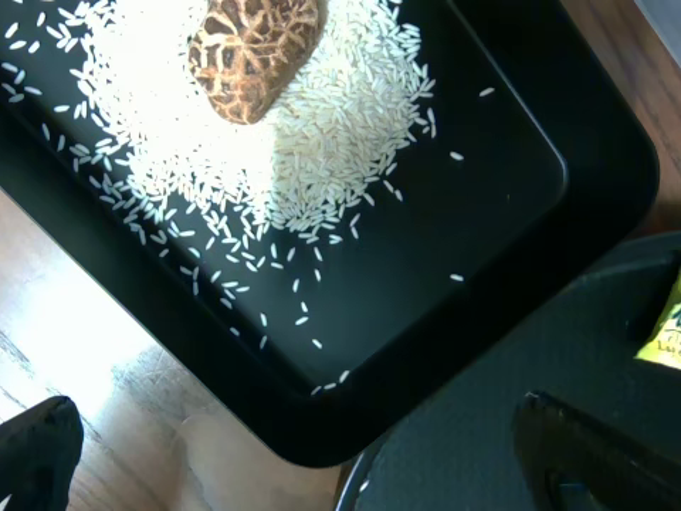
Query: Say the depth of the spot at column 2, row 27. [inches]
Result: Approximately 6.7 inches.
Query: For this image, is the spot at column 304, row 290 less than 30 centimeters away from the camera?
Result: Yes
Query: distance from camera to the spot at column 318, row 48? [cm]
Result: It's roughly 19.0 centimeters from the lens.
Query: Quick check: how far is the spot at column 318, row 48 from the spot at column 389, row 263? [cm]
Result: Straight line: 9.8 centimeters.
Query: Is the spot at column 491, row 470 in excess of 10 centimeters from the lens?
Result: Yes
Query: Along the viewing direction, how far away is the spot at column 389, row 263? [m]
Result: It's 0.216 meters away.
